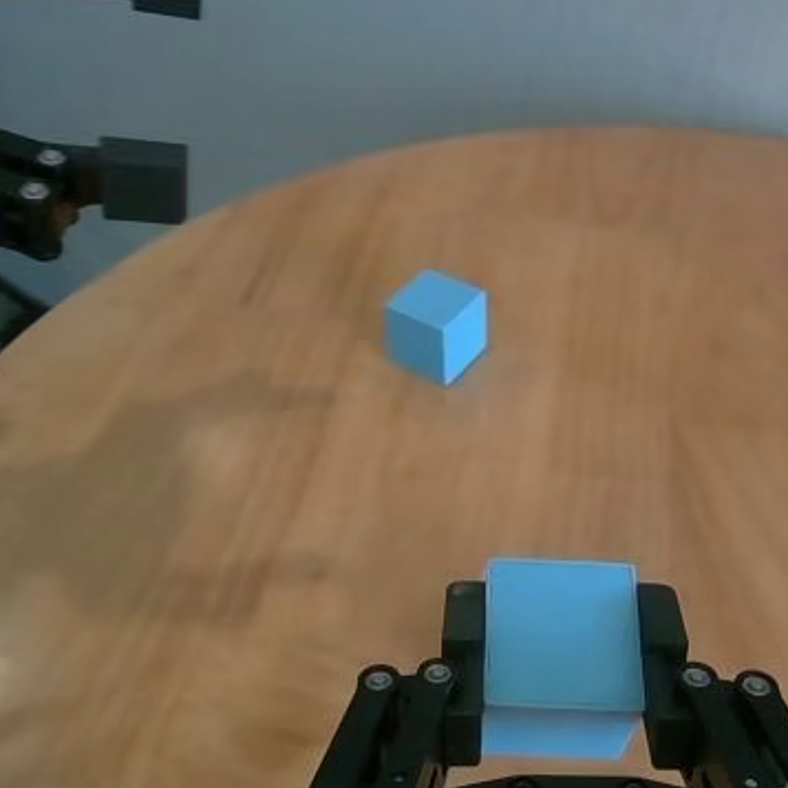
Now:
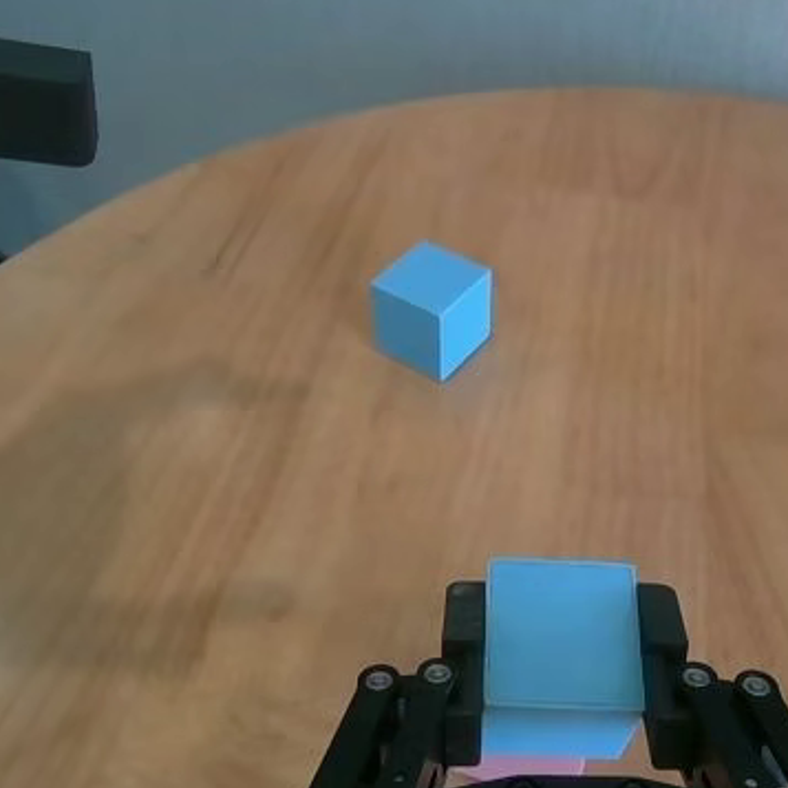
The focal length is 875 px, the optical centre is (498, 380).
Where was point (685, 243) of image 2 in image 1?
[656, 263]
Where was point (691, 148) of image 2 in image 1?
[663, 179]
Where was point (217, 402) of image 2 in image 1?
[258, 409]
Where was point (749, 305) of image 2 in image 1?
[711, 315]
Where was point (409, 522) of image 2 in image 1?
[423, 501]
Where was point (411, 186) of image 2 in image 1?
[416, 220]
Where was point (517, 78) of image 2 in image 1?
[509, 117]
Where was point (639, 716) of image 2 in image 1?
on the gripper
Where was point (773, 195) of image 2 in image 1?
[734, 218]
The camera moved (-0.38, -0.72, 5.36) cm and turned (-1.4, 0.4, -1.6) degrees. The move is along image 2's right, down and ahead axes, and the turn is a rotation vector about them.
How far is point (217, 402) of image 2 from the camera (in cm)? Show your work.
Same point in image 1: (258, 409)
Lens distortion: small
With the camera's turn undone = (258, 409) rotated by (1.4, -0.4, 1.6) degrees = (251, 381)
Shift in x = 251 - 217 = 34 px
Pixels from centre = 251 - 498 = -247 px
Depth = (focal length * move right - pixels from centre * move ahead) / shift = (875 * (-0.38) - (-247) * 5.36) / 34 = (-332.5 - (-1323.92)) / 34 = 991.42 / 34 = 29.2 cm
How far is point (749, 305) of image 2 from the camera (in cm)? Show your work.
Same point in image 1: (711, 315)
Lens distortion: small
With the camera's turn undone = (711, 315) rotated by (1.4, -0.4, 1.6) degrees = (707, 299)
Shift in x = 707 - 749 = -42 px
Pixels from centre = 707 - 498 = 209 px
Depth = (focal length * move right - pixels from centre * move ahead) / shift = (875 * (-0.38) - 209 * 5.36) / (-42) = (-332.5 - 1120.24) / (-42) = -1452.74 / (-42) = 34.6 cm
